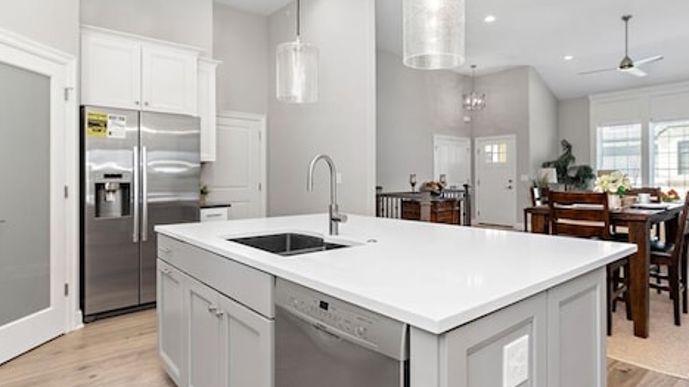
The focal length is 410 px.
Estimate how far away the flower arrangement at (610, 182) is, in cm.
355.9
